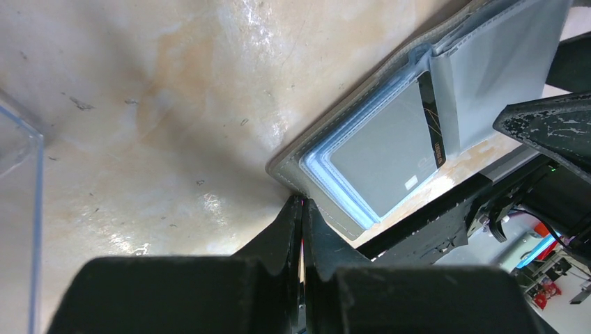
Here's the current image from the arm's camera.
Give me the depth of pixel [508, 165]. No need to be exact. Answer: about 295 mm
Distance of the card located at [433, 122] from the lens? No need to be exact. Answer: about 146 mm
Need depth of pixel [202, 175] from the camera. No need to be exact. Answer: about 111 mm
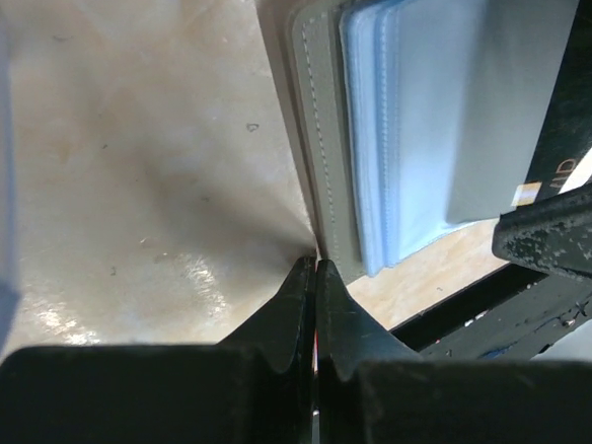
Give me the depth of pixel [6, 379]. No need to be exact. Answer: about 33 mm
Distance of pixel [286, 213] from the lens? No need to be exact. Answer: about 131 mm
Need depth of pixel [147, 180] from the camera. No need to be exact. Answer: about 105 mm
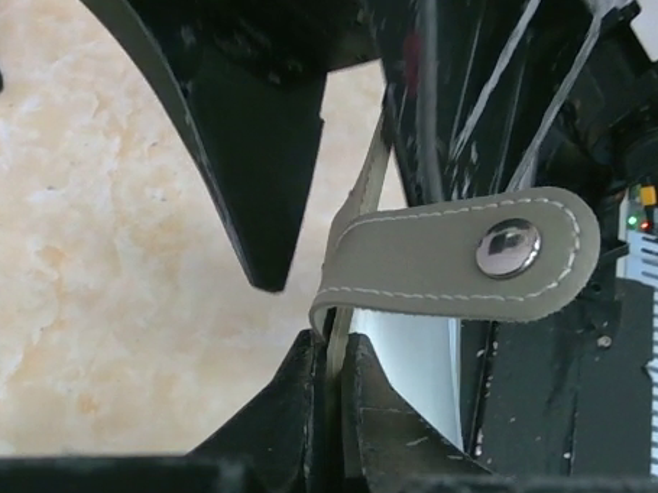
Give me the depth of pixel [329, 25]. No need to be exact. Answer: about 190 mm
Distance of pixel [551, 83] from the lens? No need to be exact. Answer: about 154 mm
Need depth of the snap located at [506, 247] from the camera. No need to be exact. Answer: about 89 mm
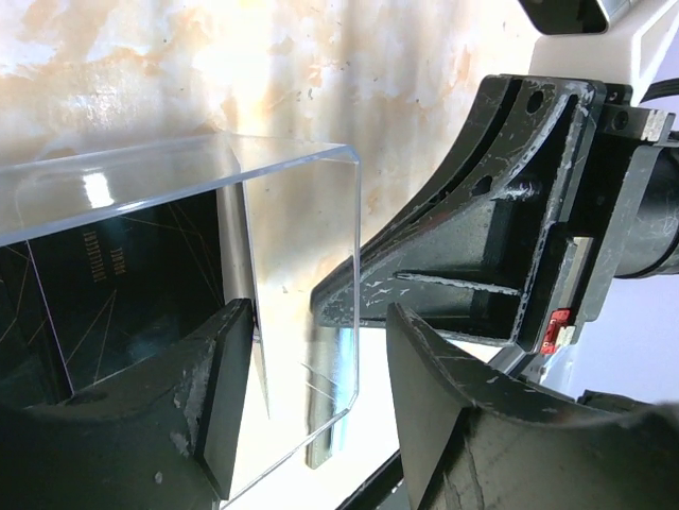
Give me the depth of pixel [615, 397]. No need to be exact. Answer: about 495 mm
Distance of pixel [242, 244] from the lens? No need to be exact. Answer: about 189 mm
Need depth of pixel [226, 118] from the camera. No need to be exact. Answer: about 168 mm
